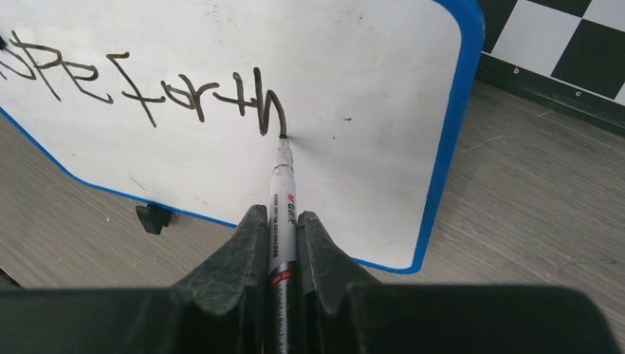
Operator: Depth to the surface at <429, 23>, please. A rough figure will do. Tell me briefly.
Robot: 13 centimetres from the camera.
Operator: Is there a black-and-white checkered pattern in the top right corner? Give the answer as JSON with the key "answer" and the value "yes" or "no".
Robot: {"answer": "yes"}
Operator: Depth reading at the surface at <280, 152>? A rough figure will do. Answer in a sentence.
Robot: It's roughly 18 centimetres from the lens.
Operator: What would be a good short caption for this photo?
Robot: Gripper writing on a whiteboard
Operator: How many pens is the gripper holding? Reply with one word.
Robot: One
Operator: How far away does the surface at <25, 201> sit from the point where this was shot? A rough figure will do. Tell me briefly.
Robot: Approximately 41 centimetres.
